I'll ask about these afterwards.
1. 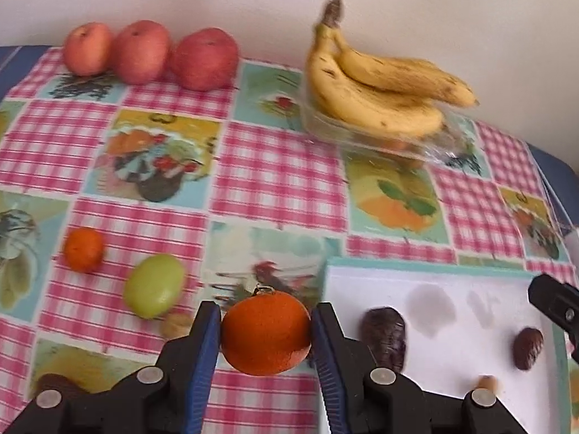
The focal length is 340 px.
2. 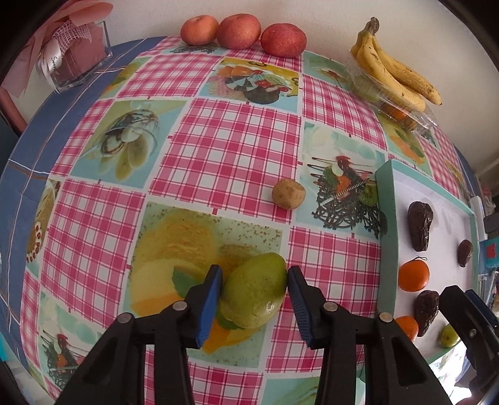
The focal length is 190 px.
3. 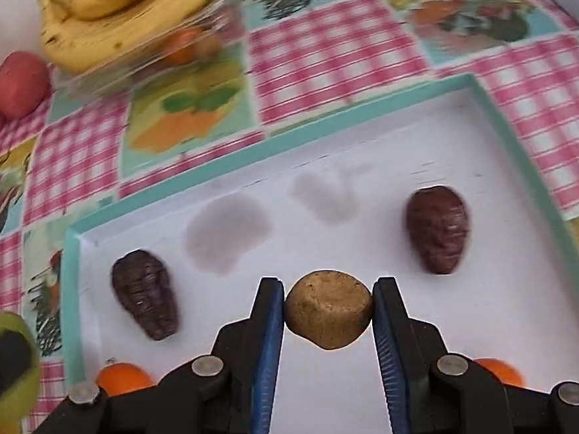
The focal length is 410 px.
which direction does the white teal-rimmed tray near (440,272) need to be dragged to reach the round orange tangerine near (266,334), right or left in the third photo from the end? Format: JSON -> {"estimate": "left"}
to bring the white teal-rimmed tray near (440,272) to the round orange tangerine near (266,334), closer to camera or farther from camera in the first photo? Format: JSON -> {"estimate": "closer"}
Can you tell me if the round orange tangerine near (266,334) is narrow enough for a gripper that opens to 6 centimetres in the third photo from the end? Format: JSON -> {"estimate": true}
